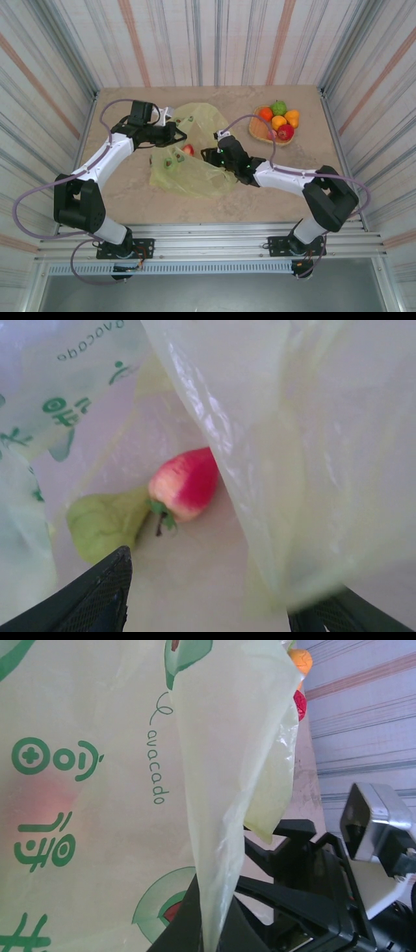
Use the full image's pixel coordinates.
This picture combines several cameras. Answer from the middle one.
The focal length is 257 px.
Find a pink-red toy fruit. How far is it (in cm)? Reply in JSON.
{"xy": [185, 482], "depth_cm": 20.5}
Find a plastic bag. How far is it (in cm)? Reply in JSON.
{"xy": [312, 449], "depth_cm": 22.4}
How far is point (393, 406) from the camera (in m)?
0.213
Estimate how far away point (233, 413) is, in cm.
24.5
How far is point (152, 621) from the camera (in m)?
0.213
